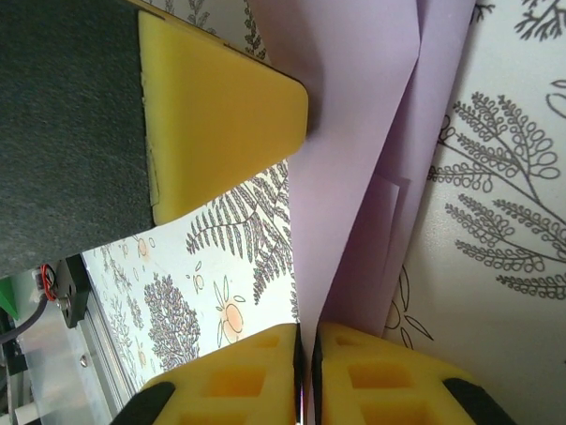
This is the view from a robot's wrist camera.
to point at the thin creased lilac-purple paper sheet located at column 340, row 33 how must the gripper move in left right and up down
1: right: 0.008 m / down: 0.071 m
2: right: 0.008 m / up: 0.071 m
2
How far should the end effector advance along its axis to be level with the thin creased lilac-purple paper sheet located at column 340, row 33?
1: 0.010 m
2: 0.005 m
3: 0.021 m
4: 0.044 m
3
